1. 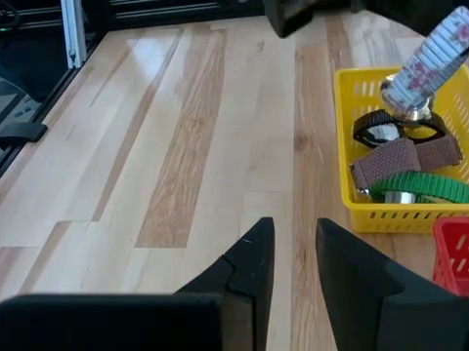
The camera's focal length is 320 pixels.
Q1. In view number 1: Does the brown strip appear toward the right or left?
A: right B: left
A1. A: right

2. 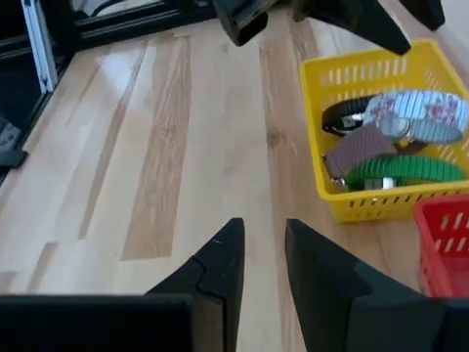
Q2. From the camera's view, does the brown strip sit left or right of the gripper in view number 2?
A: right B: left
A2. B: left

